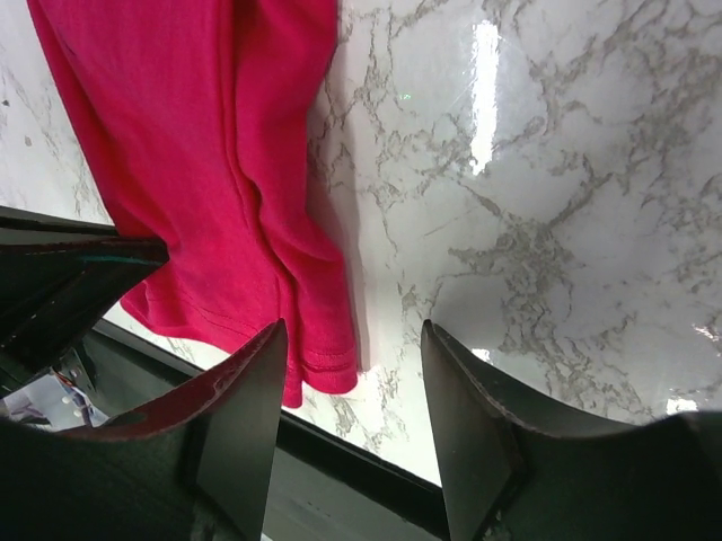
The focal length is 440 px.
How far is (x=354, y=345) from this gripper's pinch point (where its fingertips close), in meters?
0.025

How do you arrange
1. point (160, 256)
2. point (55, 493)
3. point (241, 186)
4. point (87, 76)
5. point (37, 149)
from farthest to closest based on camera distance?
point (37, 149) > point (160, 256) > point (87, 76) > point (241, 186) > point (55, 493)

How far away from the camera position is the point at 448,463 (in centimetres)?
10.7

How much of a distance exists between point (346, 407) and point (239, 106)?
0.137 m

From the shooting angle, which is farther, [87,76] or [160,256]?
[160,256]

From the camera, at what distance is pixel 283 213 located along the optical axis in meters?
0.141

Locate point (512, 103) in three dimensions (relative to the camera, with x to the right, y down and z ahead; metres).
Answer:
(0.037, -0.040, 0.104)

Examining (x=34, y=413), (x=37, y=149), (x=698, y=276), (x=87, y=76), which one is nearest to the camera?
(x=698, y=276)

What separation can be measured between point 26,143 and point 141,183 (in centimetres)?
15.6

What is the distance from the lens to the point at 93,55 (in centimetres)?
16.3

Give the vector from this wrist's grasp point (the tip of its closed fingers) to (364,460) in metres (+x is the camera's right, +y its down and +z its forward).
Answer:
(0.005, 0.073, 0.068)

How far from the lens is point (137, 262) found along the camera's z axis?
0.703 ft

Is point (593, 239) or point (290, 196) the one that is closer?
point (593, 239)

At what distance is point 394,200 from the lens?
13.7 centimetres

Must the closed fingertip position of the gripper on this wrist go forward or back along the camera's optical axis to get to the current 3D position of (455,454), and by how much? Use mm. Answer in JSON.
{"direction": "back", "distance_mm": 50}

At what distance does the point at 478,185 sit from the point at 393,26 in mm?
47

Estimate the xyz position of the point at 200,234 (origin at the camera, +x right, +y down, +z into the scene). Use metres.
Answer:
(-0.069, -0.016, 0.190)

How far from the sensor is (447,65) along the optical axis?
0.360 feet

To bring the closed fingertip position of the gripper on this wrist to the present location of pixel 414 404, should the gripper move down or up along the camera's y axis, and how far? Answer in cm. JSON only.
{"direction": "down", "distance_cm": 3.2}

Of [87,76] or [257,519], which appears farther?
[87,76]

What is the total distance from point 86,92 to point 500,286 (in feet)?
0.608

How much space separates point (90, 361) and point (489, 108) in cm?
43.8

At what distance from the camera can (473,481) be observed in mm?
84

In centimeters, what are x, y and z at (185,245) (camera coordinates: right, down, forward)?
(-8.0, -1.2, 20.2)

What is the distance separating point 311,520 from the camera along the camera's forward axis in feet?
0.911

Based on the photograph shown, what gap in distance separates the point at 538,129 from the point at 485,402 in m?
0.065

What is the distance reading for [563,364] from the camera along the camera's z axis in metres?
0.127
